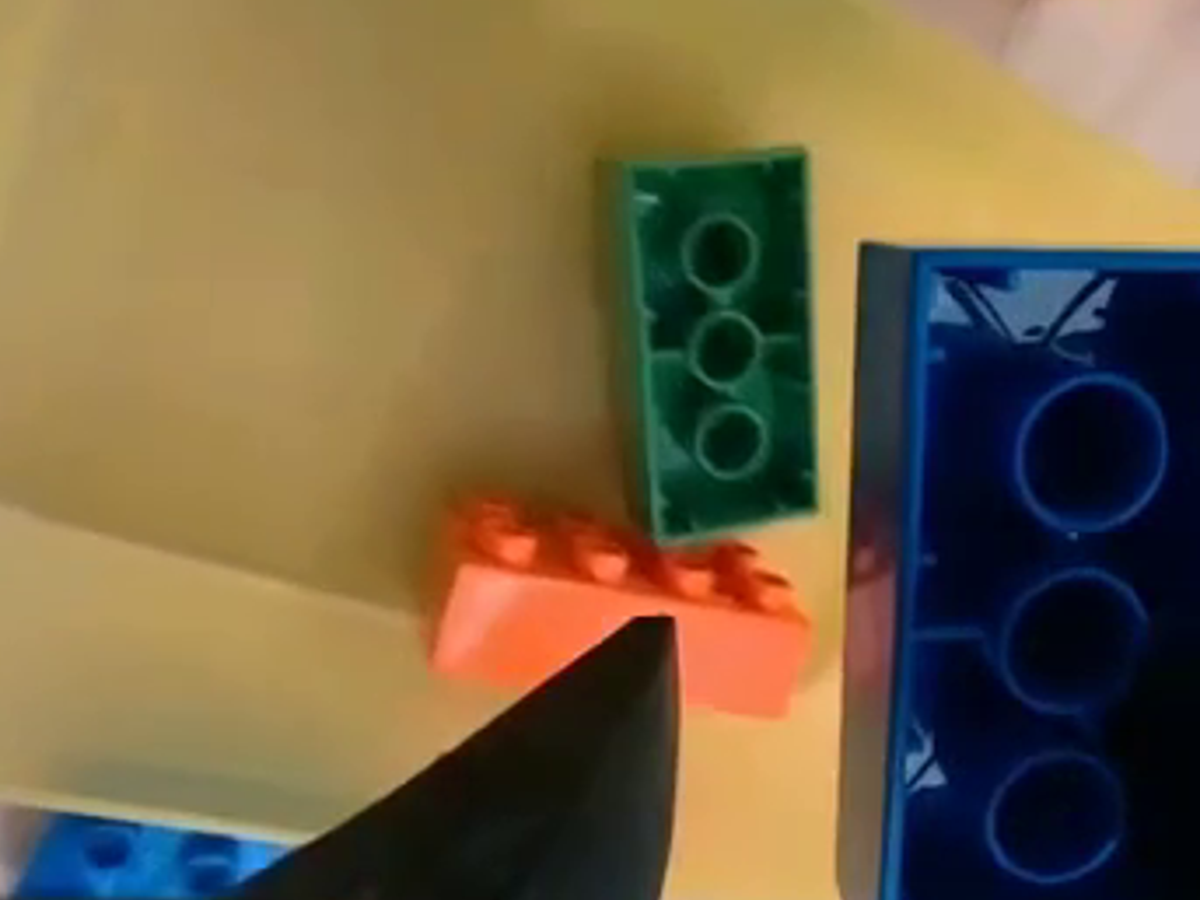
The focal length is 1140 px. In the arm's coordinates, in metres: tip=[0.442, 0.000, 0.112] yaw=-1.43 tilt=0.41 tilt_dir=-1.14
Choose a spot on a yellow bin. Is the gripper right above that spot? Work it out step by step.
Yellow bin: pixel (180, 281)
Where the gripper would land: (878, 686)
Gap right in the picture: about -0.065 m
Gap up in the picture: about 0.033 m
Picture right, in the arm's axes = (cos(yaw), sin(yaw)) = (cos(-1.43), sin(-1.43)) = (0.140, -0.990)
Picture up, in the arm's axes = (-sin(yaw), cos(yaw)) = (0.990, 0.140)
Move = gap right * picture right + gap up * picture up = -0.065 * (0.140, -0.990) + 0.033 * (0.990, 0.140) = (0.024, 0.069) m
New position = tip + move = (0.442, 0.000) + (0.024, 0.069) = (0.466, 0.069) m
Length of the move = sqrt(0.024^2 + 0.069^2) = 0.073 m
Lined up (within 0.02 m)? 0.073 >= 0.02, so no
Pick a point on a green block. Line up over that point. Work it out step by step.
Green block: pixel (718, 341)
Where the gripper would land: (878, 686)
Gap right in the picture: about 0.017 m (measured in the arm's xy plane; from this camera angle, the point appears left of the landing spot)
Gap up in the picture: about 0.023 m
Picture right, in the arm's axes = (cos(yaw), sin(yaw)) = (cos(-1.43), sin(-1.43)) = (0.140, -0.990)
Picture up, in the arm's axes = (-sin(yaw), cos(yaw)) = (0.990, 0.140)
Move = gap right * picture right + gap up * picture up = 0.017 * (0.140, -0.990) + 0.023 * (0.990, 0.140) = (0.025, -0.014) m
New position = tip + move = (0.442, 0.000) + (0.025, -0.014) = (0.467, -0.014) m
Length of the move = sqrt(0.025^2 + (-0.014)^2) = 0.029 m
Already lined up (within 0.02 m)? 0.029 >= 0.02, so no
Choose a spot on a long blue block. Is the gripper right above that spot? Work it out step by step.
Long blue block: pixel (1068, 611)
Where the gripper would land: (878, 686)
Gap right in the picture: about 0.010 m
Gap up in the picture: about 0.012 m
Picture right, in the arm's axes = (cos(yaw), sin(yaw)) = (cos(-1.43), sin(-1.43)) = (0.140, -0.990)
Picture up, in the arm's axes = (-sin(yaw), cos(yaw)) = (0.990, 0.140)
Move = gap right * picture right + gap up * picture up = 0.010 * (0.140, -0.990) + 0.012 * (0.990, 0.140) = (0.013, -0.008) m
New position = tip + move = (0.442, 0.000) + (0.013, -0.008) = (0.455, -0.008) m
Length of the move = sqrt(0.013^2 + (-0.008)^2) = 0.015 m
Lined up (within 0.02 m)? 0.015 < 0.02, so yes
